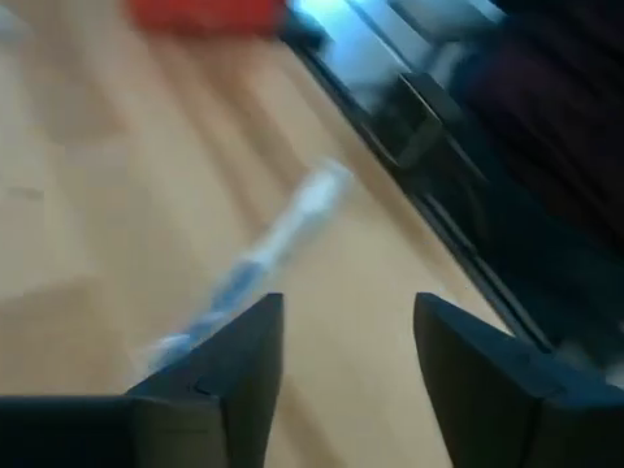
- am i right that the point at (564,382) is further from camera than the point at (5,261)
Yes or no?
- no
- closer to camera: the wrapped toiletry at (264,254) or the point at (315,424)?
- the point at (315,424)
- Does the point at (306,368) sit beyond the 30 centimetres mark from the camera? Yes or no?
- no
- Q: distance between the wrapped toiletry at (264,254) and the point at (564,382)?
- 16.4 centimetres
